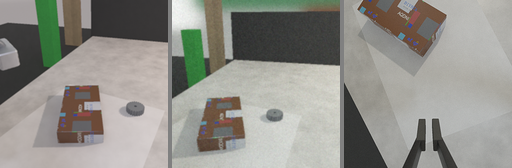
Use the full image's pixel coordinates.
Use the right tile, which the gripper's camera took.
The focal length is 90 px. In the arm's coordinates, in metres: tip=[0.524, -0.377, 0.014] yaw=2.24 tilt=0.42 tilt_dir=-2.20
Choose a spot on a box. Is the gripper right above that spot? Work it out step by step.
Box: pixel (406, 21)
Where the gripper would land: (433, 107)
Offset right in the picture ~ -0.061 m
Offset up in the picture ~ 0.223 m
Picture right, in the arm's axes = (cos(yaw), sin(yaw)) = (cos(2.24), sin(2.24)) = (-0.620, 0.784)
Picture up, in the arm's axes = (-sin(yaw), cos(yaw)) = (-0.784, -0.620)
Move = offset right * picture right + offset up * picture up = -0.061 * (-0.620, 0.784) + 0.223 * (-0.784, -0.620) = (-0.137, -0.186) m
New position = tip + move = (0.524, -0.377) + (-0.137, -0.186) = (0.387, -0.563) m
Length of the move = sqrt((-0.137)**2 + (-0.186)**2) = 0.231 m
Lined up (within 0.02 m)? 0.231 >= 0.02, so no
